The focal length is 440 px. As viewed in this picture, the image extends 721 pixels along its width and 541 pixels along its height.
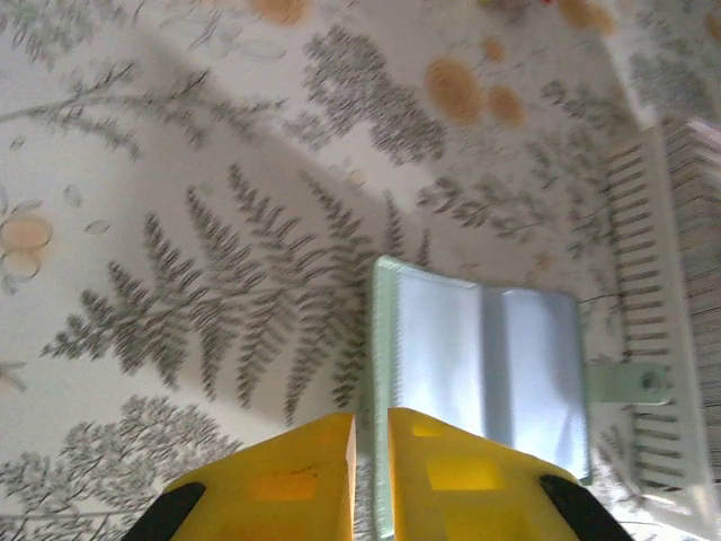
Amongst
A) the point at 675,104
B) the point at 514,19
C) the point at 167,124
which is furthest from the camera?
the point at 675,104

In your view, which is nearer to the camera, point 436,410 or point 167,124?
point 167,124

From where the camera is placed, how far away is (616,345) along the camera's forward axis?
0.280 m

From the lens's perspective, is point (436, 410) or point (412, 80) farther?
point (412, 80)

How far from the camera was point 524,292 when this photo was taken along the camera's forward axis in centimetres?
22.8

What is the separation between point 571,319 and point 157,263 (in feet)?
0.699

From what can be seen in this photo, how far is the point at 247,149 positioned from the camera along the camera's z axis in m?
0.177

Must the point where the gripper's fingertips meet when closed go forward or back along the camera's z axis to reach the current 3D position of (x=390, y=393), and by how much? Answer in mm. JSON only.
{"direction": "forward", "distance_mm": 81}

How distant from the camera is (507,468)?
0.217 ft

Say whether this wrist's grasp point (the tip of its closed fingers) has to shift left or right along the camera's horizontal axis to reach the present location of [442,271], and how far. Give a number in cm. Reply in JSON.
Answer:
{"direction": "right", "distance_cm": 3.7}

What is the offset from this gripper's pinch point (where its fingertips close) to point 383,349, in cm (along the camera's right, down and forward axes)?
(0.6, -0.3, 8.4)

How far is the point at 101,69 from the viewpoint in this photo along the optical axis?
0.509 feet

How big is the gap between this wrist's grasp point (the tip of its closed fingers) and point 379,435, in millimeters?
84

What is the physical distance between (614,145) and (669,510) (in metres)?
0.244

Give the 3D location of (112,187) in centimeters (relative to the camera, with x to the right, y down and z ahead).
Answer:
(-8.7, -2.9, 15.0)

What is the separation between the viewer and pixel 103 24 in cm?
15.8

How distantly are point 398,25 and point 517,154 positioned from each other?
0.334 feet

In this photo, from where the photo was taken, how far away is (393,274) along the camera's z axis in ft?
0.615

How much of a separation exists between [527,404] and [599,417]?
0.259 feet

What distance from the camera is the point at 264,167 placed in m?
0.180

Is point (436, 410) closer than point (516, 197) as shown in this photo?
Yes

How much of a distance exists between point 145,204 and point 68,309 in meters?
0.043

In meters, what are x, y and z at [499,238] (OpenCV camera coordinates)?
(0.075, -0.018, 0.243)

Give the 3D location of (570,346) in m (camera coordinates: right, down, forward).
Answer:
(0.112, 0.041, 0.238)

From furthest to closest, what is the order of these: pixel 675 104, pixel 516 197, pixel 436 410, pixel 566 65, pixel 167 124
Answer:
pixel 675 104 > pixel 566 65 > pixel 516 197 > pixel 436 410 > pixel 167 124

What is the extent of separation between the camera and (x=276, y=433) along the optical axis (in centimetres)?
16.2

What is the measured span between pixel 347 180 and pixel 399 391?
95 millimetres
